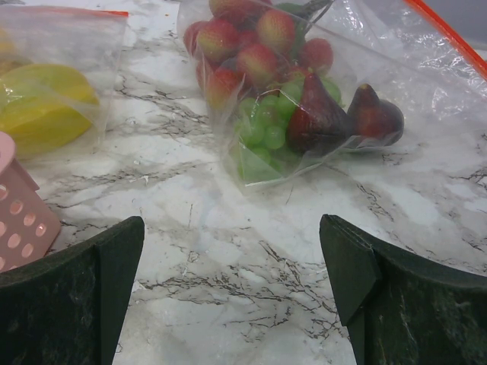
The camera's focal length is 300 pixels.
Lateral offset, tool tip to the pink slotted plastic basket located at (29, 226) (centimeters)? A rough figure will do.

13 to the left

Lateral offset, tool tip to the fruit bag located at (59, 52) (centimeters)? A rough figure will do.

20 to the left

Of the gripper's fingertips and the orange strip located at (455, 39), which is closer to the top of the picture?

the orange strip located at (455, 39)

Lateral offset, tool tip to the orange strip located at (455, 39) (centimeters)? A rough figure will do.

21 to the right

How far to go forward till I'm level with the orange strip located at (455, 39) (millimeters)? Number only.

197

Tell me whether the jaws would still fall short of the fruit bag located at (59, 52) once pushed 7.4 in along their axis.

yes

